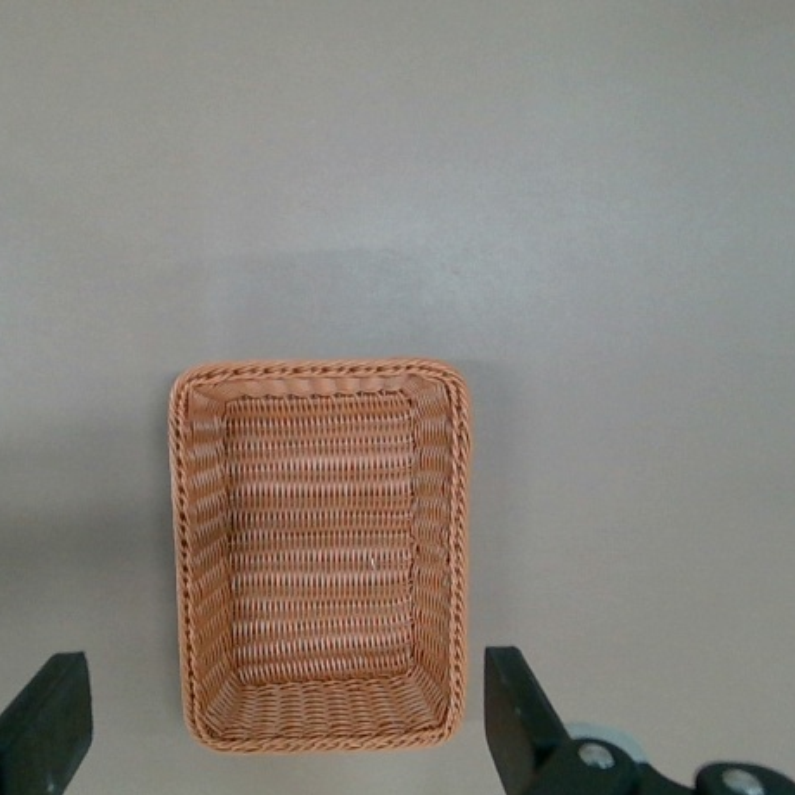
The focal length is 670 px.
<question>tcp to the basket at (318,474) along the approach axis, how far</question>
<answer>43.7 centimetres</answer>
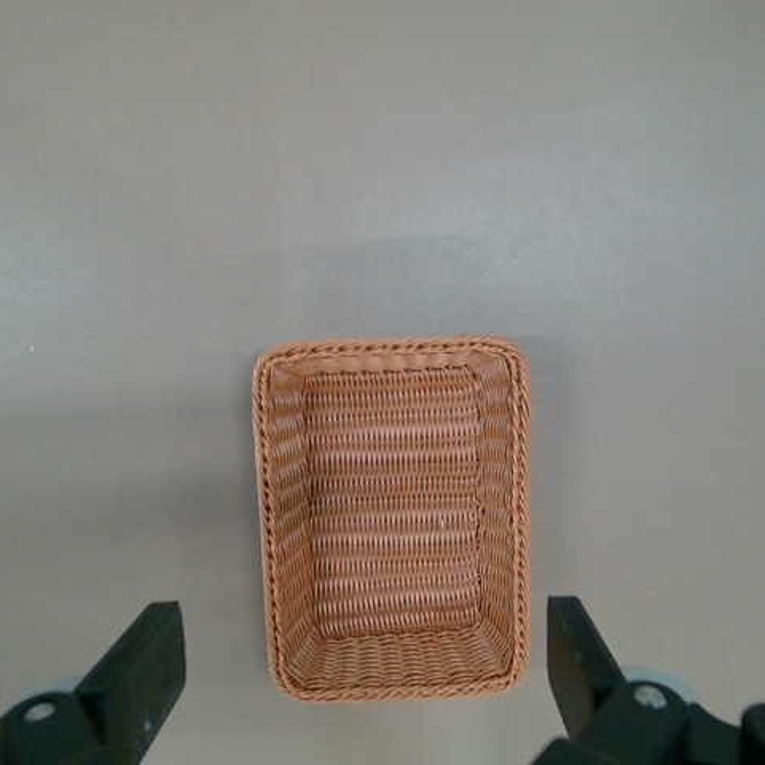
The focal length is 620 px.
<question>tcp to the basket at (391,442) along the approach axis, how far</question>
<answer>43.8 centimetres</answer>
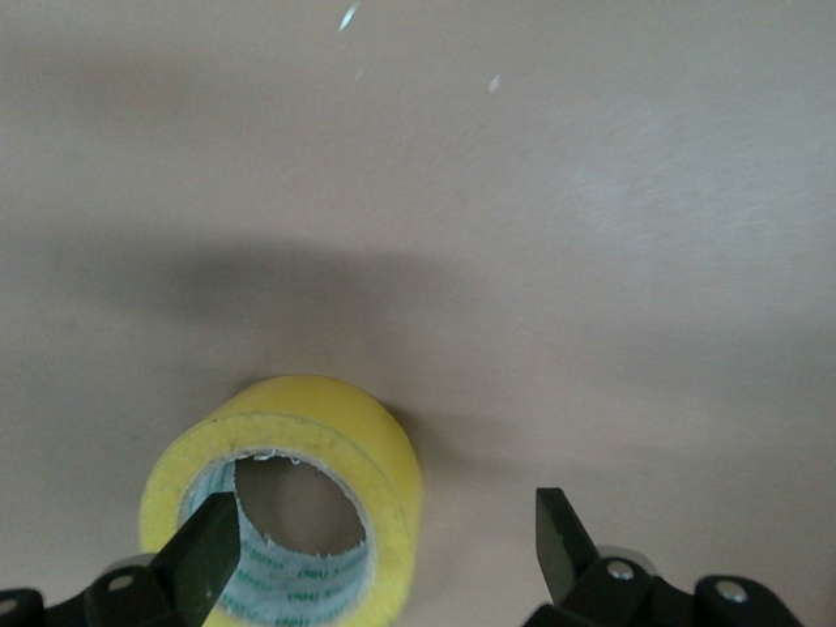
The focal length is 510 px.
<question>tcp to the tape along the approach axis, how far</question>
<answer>1.6 centimetres</answer>
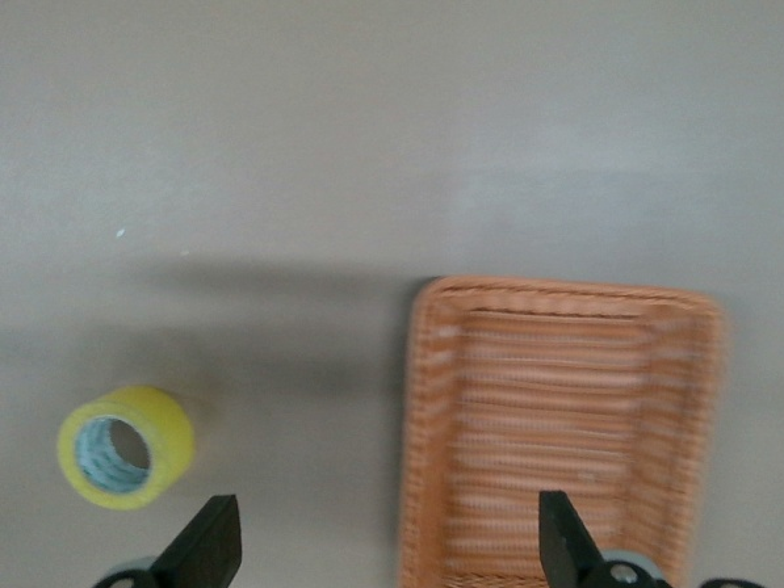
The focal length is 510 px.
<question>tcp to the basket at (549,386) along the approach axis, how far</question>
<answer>29.9 centimetres</answer>
